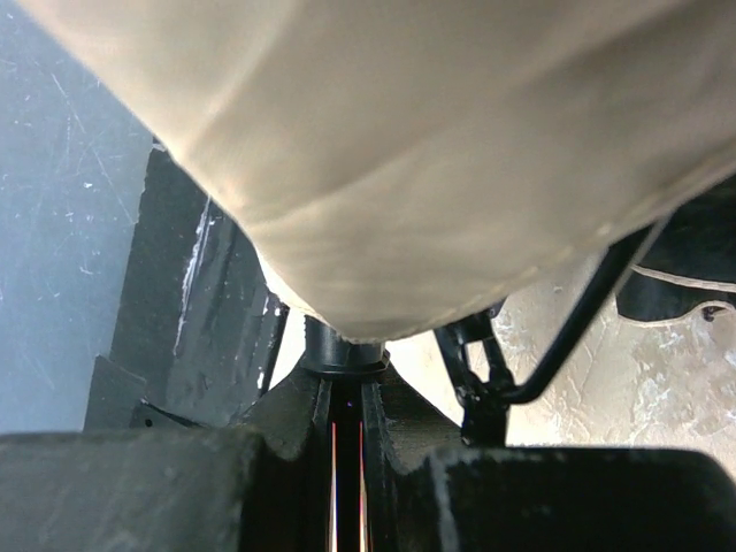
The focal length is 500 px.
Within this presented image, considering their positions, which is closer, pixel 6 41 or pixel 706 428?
pixel 706 428

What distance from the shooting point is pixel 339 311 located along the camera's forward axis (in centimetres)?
8.8

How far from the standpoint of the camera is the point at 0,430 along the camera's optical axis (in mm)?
369

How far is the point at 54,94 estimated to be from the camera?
0.33 m

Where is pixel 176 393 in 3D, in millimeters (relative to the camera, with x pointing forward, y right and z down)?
(308, -120, 74)

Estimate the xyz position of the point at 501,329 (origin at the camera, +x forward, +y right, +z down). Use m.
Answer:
(0.244, 0.065, 0.026)

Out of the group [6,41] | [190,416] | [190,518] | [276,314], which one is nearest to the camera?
[190,518]

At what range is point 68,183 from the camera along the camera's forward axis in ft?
1.07

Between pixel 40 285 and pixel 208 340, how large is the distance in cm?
14.4

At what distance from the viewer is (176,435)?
3.5 centimetres

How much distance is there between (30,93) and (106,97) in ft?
0.23

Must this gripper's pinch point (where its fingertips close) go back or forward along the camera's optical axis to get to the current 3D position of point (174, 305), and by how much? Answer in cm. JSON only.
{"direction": "forward", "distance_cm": 15.5}

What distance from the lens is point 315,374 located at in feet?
0.36

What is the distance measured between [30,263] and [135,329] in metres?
0.10

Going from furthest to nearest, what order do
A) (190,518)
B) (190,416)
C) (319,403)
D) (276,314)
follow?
1. (190,416)
2. (276,314)
3. (319,403)
4. (190,518)

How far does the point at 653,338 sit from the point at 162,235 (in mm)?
269

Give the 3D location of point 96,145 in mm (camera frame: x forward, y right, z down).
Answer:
(316, -175, -84)

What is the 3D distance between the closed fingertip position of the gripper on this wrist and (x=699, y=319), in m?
0.16

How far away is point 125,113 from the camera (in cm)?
30.6

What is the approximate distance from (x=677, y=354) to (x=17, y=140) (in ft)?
1.37

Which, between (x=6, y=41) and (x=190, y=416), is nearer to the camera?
(x=190, y=416)

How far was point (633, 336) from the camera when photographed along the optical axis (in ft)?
0.73

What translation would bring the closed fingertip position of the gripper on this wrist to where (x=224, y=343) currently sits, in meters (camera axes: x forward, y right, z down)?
(0.148, -0.080, 0.012)

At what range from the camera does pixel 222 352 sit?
0.973ft

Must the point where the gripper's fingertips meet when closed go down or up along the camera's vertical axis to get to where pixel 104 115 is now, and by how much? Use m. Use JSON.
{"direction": "up", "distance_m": 0.130}

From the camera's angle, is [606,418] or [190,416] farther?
[190,416]

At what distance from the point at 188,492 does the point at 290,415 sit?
2.22 inches
